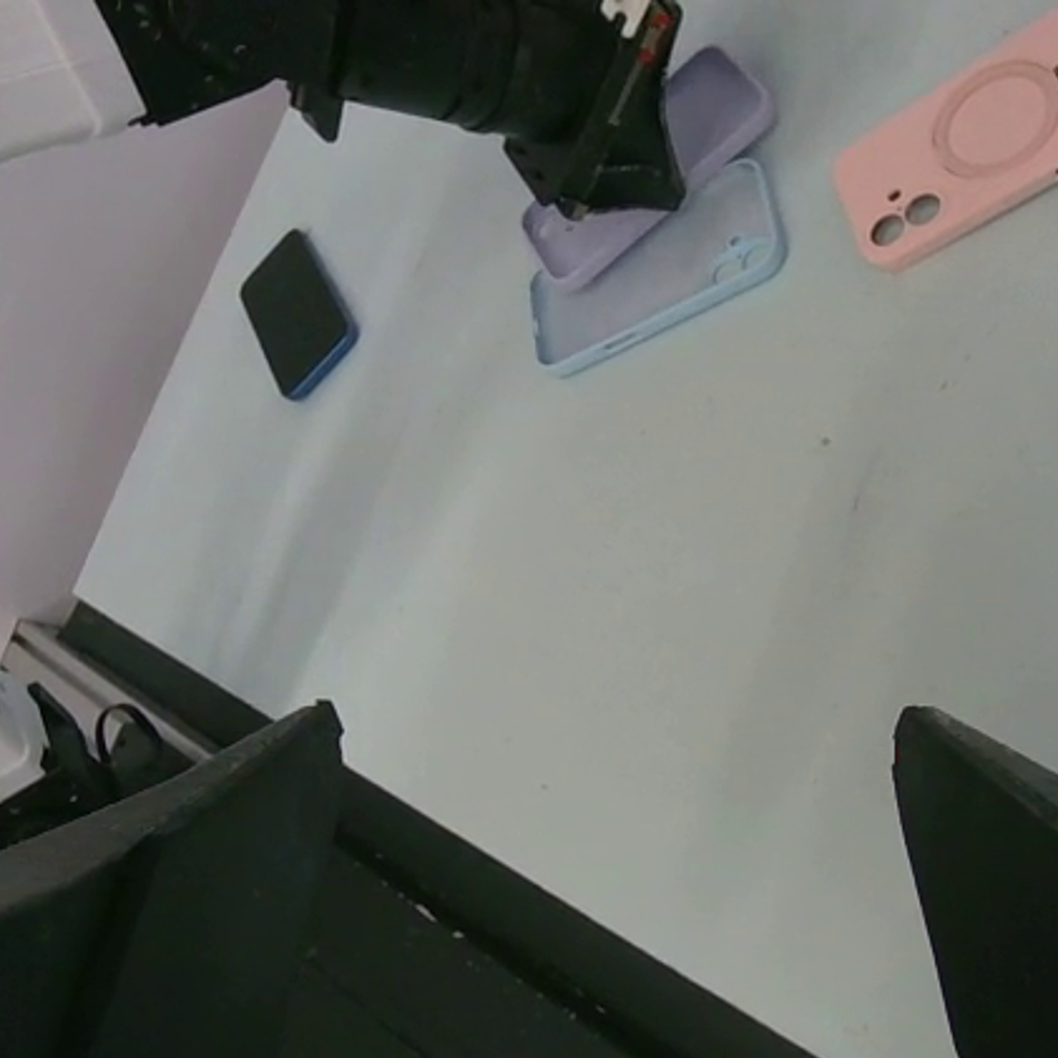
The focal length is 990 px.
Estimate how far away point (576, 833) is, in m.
0.476
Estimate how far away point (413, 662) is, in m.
0.562
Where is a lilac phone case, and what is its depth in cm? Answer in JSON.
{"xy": [717, 106], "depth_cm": 53.7}
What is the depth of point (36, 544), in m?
0.799
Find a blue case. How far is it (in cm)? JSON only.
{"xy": [722, 245], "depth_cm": 51.8}
